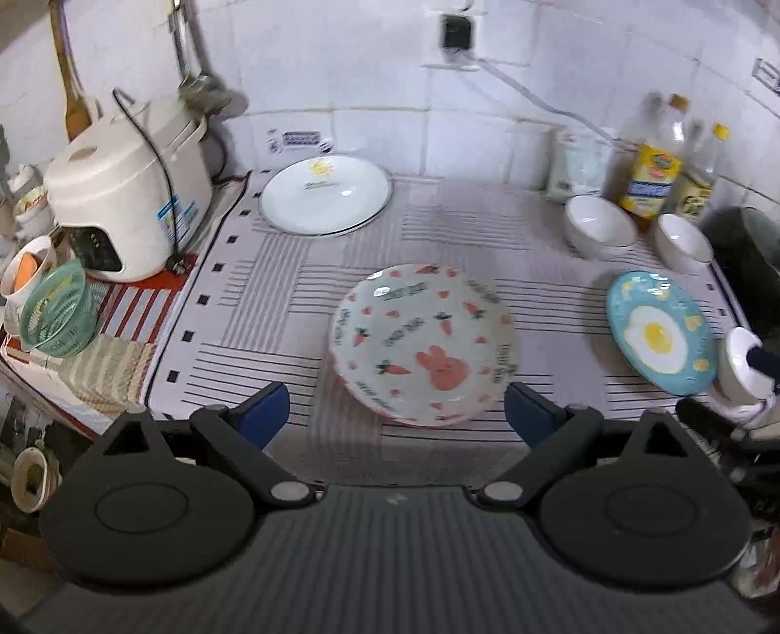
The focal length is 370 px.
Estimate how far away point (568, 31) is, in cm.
38.0
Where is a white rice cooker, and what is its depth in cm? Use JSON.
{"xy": [109, 199], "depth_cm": 33.5}
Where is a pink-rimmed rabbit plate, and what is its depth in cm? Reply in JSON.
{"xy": [420, 340], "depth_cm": 40.9}
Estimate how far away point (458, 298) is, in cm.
43.5
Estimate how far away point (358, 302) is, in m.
0.418
